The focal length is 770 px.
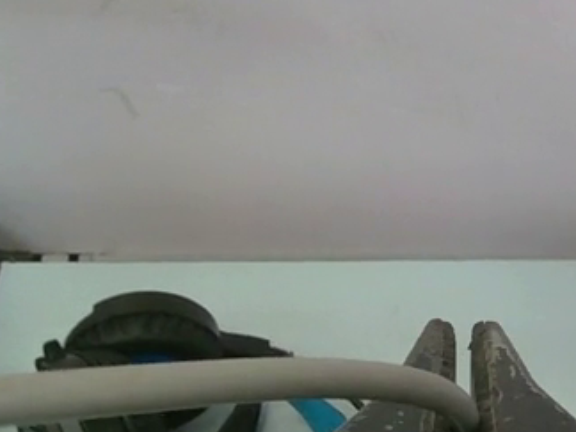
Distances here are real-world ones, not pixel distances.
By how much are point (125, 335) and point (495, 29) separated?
0.46 metres

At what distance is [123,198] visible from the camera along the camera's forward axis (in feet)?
2.54

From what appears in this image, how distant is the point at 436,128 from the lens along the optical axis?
30.65 inches

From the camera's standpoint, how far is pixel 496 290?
732 mm

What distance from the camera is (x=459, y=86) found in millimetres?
757

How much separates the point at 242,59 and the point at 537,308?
0.36m

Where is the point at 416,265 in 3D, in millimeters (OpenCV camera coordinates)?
(128, 49, 756)

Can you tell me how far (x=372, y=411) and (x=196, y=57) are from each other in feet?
2.10

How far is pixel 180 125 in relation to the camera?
74.3 centimetres

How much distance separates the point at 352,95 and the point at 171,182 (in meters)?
0.19

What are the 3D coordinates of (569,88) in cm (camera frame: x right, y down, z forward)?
(29.5, -13.7, 77.4)

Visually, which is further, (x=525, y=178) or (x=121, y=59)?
(x=525, y=178)

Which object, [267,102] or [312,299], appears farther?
[267,102]

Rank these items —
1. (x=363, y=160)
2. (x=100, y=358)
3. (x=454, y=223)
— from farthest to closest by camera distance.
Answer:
(x=454, y=223) > (x=363, y=160) > (x=100, y=358)

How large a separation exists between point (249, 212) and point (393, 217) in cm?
15.2

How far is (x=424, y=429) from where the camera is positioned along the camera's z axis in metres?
0.09

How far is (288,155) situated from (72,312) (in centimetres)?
24.7

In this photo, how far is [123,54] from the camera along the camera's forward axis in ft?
2.31

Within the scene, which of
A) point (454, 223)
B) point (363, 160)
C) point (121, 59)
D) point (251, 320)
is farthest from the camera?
point (454, 223)

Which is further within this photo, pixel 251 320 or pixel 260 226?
pixel 260 226

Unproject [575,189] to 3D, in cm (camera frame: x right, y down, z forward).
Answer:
(32.9, -3.2, 84.3)

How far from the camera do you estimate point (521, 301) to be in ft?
2.36

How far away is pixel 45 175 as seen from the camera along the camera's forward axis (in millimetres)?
753
